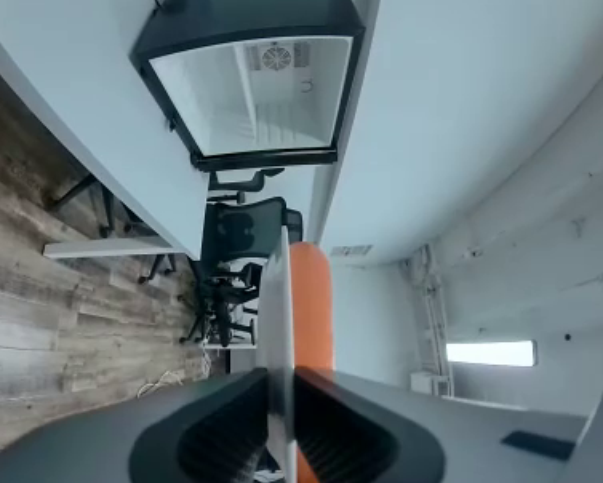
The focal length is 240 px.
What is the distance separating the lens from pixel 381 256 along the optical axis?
3439 millimetres

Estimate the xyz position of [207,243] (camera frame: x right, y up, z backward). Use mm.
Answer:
(-645, -15, -1574)

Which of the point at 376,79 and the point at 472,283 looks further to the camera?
the point at 472,283

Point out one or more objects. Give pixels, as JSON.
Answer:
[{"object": "carrot", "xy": [311, 311]}, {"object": "plate", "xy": [279, 320]}]

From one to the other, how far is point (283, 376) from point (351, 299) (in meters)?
3.562

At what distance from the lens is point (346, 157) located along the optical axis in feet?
5.393

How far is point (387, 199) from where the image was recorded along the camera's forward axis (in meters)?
2.107

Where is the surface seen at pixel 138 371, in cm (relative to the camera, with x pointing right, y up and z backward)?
(-110.0, -89.7, -130.5)

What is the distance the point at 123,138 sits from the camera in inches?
15.33

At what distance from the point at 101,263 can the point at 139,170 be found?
1047 millimetres

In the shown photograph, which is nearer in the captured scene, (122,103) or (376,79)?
(122,103)

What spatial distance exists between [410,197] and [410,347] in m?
2.420

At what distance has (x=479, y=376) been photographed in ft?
7.152

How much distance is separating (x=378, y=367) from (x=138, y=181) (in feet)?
12.168

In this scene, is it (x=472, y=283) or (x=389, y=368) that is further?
(x=389, y=368)

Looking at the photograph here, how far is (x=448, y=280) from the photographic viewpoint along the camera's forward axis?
2.733 metres

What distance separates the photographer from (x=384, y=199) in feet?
6.904

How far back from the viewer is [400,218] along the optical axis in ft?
7.951
